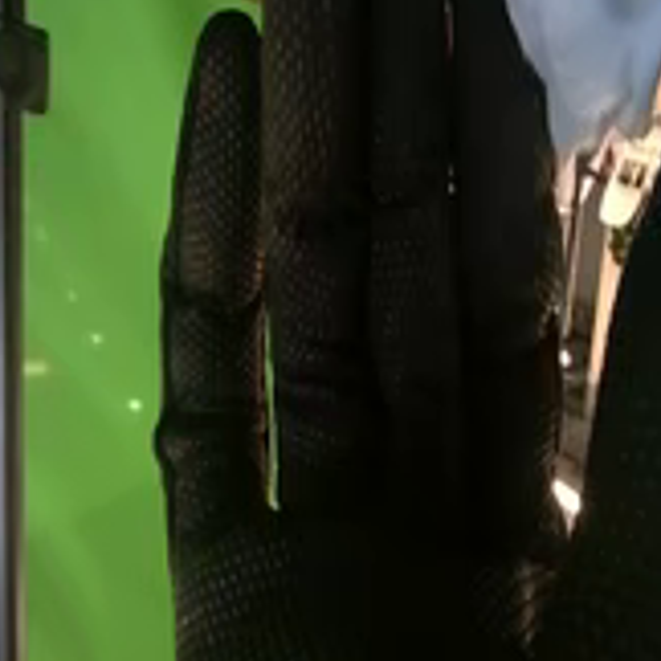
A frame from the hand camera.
[request] What distance is there between the spot at pixel (x=99, y=246) and the spot at pixel (x=136, y=320)? I need it in cm.
[reply] 13.2 cm
[request] From this vantage point, how far off is the spot at pixel (x=124, y=234)? I need it in cm.
[reply] 115.7 cm
[request] From where this photo was taken, how far away is the spot at pixel (x=136, y=320)? I need it in cm.
[reply] 120.5 cm
[request] What's the distance from my viewpoint to the spot at pixel (x=99, y=246)? I need it in cm.
[reply] 113.4 cm
[request] How far is the spot at pixel (x=124, y=242) from me, looking through this camera? I need it in cm.
[reply] 116.0 cm
